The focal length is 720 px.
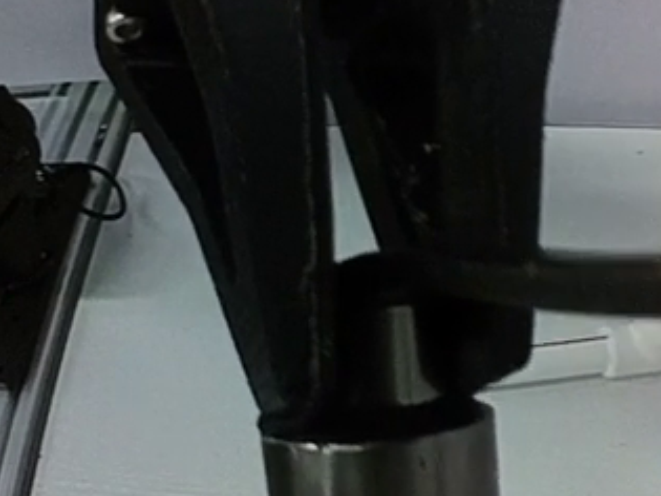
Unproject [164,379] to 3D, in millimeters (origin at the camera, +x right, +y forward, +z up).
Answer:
(-107, 454, -84)

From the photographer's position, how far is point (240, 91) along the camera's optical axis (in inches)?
2.72

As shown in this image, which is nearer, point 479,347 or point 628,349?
point 479,347

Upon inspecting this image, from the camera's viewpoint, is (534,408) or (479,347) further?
(534,408)

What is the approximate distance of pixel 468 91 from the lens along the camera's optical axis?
79mm

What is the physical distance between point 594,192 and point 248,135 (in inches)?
20.00

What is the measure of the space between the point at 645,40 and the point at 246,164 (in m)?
0.551

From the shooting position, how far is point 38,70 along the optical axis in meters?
0.628

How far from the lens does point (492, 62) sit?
7.8 centimetres

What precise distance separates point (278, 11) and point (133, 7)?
43 millimetres

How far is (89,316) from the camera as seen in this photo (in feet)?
1.608

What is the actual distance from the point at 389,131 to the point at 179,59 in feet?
0.111

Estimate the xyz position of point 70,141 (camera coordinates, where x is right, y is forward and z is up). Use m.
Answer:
(-0.226, 0.597, 0.091)

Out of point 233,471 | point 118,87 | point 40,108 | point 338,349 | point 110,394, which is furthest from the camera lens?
point 40,108

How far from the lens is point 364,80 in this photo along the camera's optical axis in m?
0.116

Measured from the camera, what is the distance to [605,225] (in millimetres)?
509

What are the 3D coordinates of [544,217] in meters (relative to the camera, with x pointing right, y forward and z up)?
(0.157, 0.517, 0.023)

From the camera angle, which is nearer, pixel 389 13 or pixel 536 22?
pixel 536 22

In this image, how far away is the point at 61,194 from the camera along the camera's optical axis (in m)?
0.534

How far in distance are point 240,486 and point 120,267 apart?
19.3 centimetres

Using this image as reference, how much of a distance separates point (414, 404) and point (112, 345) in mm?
428

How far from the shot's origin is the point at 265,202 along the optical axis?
2.78 inches

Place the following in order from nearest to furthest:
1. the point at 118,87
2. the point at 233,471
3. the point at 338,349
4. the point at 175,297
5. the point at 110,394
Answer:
the point at 338,349, the point at 118,87, the point at 233,471, the point at 110,394, the point at 175,297
